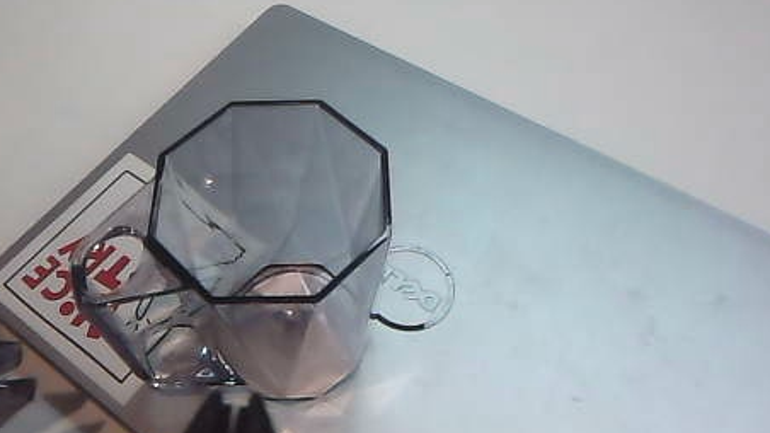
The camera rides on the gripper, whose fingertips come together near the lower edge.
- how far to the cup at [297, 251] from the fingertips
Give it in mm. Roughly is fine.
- ~254 millimeters
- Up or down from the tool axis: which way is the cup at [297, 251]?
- down
